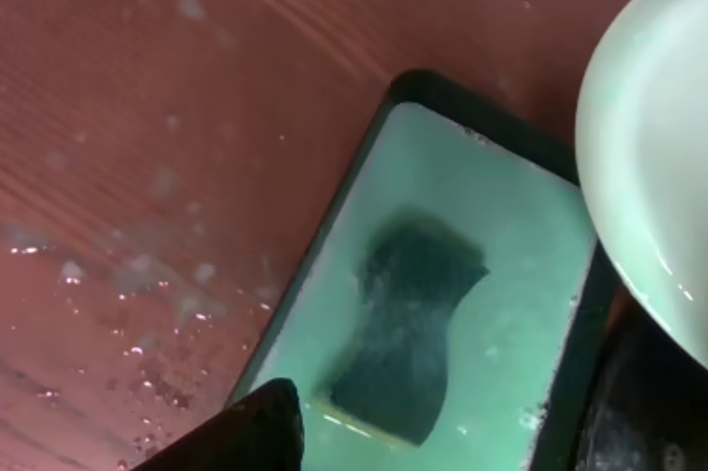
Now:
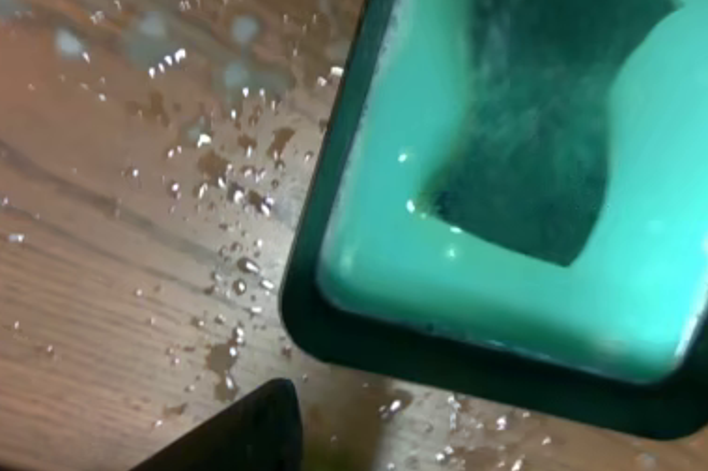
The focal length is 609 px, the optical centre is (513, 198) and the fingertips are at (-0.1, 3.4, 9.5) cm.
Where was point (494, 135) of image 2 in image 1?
[372, 347]
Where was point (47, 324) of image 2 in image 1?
out of view
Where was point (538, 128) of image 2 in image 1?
[403, 340]
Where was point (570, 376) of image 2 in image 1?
out of view
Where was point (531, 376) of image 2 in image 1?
out of view
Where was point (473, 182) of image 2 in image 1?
[355, 377]
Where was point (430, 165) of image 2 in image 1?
[325, 368]
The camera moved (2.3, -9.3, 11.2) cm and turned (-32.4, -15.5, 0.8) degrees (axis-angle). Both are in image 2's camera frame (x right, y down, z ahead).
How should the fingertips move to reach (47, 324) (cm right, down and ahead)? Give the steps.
In image 1: out of view, so can't triangulate
Estimated depth ≈ 25.2 cm
Right of the camera ≈ -19.6 cm
Down from the camera ≈ 5.3 cm
From the fingertips = (right, down, depth) - fingertips = (-19.6, 5.3, 25.2) - (-0.1, 3.4, 9.5) = (-19.5, 1.9, 15.7) cm
Between the fingers? no
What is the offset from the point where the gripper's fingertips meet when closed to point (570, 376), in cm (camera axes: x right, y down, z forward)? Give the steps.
In image 1: out of view, so can't triangulate
Estimated depth ≈ 27.9 cm
Right of the camera = (x - centre x) · depth / focal length = (570 - 513) · 27.9 / 609 = 2.6 cm
Down from the camera = (y - centre y) · depth / focal length = (376 - 198) · 27.9 / 609 = 8.2 cm
From the fingertips = (right, down, depth) - fingertips = (2.6, 8.2, 27.9) - (-0.1, 3.4, 9.5) = (2.7, 4.8, 18.4) cm
Between the fingers? no
